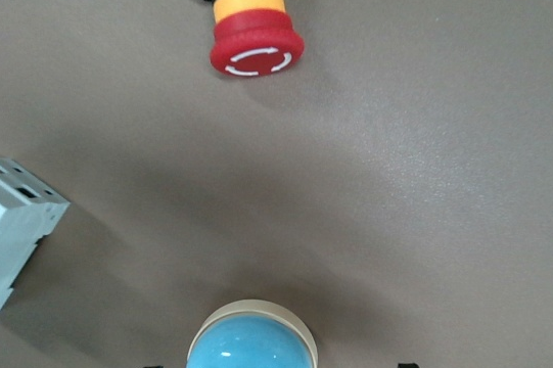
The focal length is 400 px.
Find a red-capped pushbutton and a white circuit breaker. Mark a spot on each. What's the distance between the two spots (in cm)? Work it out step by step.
Red-capped pushbutton: pixel (258, 41), depth ~ 14.5 cm
White circuit breaker: pixel (19, 210), depth ~ 15.9 cm
Difference across the image ~ 11.6 cm
Depth difference = 15.9 - 14.5 = 1.4 cm
Total distance = sqrt(difference across the image**2 + depth difference**2) = sqrt(11.6**2 + 1.4**2) = 11.7 cm
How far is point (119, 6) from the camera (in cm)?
17.6
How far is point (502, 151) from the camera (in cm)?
18.0
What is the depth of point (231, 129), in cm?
18.4
